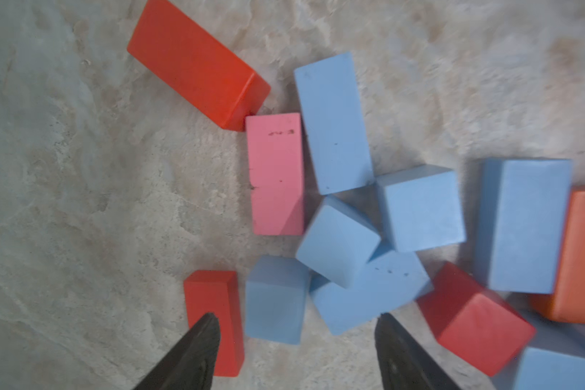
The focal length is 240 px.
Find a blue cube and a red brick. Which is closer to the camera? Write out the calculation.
Blue cube: pixel (275, 298), depth: about 11.8 cm
Red brick: pixel (211, 294), depth: about 13.8 cm
Depths: 11.8 < 13.8
Closer to the camera: blue cube
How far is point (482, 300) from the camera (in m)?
0.105
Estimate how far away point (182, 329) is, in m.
0.162
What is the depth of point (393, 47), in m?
0.118
